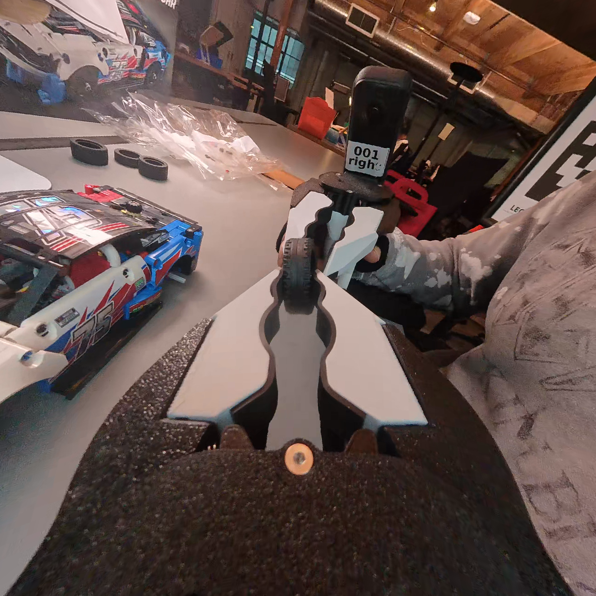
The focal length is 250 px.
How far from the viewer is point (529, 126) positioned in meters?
4.891

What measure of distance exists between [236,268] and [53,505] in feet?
0.806

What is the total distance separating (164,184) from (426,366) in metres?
0.479

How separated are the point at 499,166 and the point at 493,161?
7.6 cm

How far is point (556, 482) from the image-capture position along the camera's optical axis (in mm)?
146

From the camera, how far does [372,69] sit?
7.62 inches

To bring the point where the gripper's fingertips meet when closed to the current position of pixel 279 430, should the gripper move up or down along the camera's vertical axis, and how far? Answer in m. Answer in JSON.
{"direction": "down", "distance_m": 0.114}

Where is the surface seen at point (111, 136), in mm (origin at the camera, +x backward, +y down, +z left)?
(-483, -312, 360)

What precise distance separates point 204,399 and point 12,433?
15.0cm

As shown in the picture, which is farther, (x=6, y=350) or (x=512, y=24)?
(x=512, y=24)

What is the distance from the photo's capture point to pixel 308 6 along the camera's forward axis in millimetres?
4873

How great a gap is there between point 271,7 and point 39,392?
22.550ft

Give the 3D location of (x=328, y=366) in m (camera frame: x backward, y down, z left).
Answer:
(-0.077, 0.021, -0.009)

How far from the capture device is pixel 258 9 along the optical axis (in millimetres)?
4466

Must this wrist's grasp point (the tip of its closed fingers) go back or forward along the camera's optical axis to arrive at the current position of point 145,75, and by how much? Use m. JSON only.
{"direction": "forward", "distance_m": 0.376}

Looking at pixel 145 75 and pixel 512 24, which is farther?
pixel 512 24

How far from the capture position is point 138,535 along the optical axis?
1.64 inches

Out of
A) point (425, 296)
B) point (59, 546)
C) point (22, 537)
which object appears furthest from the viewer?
point (425, 296)

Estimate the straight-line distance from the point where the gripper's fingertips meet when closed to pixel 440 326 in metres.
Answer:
0.710

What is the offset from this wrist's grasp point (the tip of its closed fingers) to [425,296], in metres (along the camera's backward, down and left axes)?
(-0.218, 0.013, -0.189)

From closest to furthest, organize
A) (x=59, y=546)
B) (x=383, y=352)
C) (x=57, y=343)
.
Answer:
(x=59, y=546), (x=383, y=352), (x=57, y=343)

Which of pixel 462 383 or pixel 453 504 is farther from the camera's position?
pixel 462 383

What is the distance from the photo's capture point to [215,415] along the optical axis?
64 mm

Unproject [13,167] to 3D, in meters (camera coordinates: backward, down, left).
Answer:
(-0.293, -0.153, 0.333)

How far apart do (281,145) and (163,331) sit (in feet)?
3.453

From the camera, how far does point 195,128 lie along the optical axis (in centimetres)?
54.2

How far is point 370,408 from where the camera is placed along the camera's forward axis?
66mm
